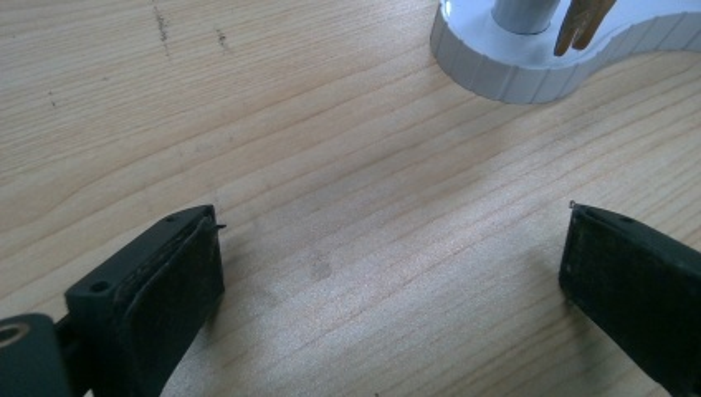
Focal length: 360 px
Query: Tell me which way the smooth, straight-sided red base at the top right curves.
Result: The base there is pale grey with a ridged side, not red and smooth.
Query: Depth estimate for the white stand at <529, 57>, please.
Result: Somewhere near 11.2 cm.
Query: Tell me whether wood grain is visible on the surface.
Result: Yes, it is.
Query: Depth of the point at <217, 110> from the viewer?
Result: It's roughly 12.1 cm from the lens.
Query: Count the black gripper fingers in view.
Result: Two
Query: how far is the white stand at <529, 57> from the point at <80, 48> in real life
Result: Best guess: 16.2 cm.
